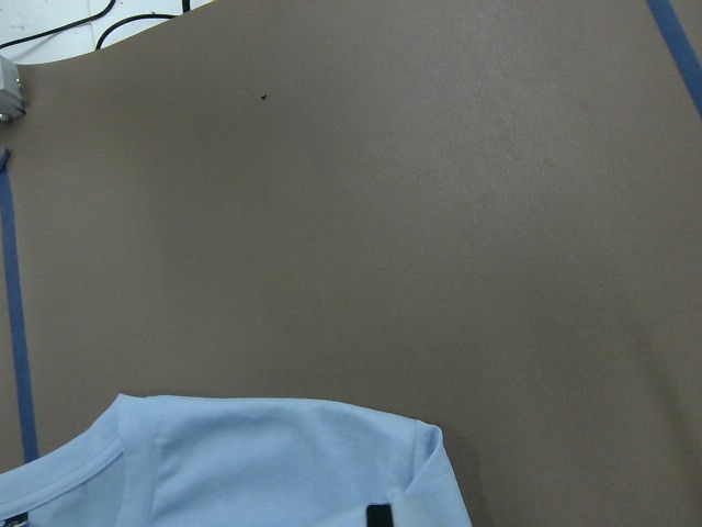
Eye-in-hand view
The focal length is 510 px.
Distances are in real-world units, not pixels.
Please determine how far apart the spot at pixel (282, 393) and the spot at pixel (468, 120) are.
Answer: Around 6.9 inches.
camera to the spot at pixel (399, 448) distance pls
Answer: Somewhere near 9.3 inches.
I'd like the distance from the camera to the spot at pixel (468, 120).
Answer: Around 10.7 inches.
Give me the range from the camera to the spot at pixel (452, 474).
Answer: I'd say 9.1 inches.
how far between the spot at pixel (452, 474) and the spot at pixel (557, 212)
Answer: They're about 5.3 inches apart.
